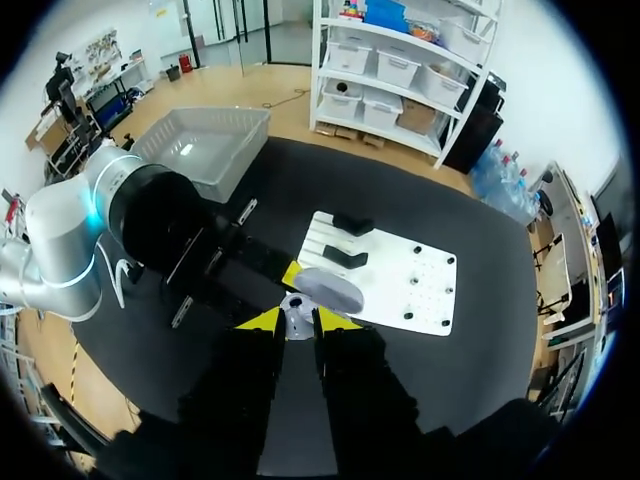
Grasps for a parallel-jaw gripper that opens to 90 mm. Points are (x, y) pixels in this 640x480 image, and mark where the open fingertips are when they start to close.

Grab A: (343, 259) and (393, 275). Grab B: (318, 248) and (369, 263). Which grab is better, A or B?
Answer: B

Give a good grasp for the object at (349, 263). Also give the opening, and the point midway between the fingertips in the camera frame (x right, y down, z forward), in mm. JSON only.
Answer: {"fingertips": [[338, 273], [345, 249]], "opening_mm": 41, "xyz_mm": [55, 44, 328]}

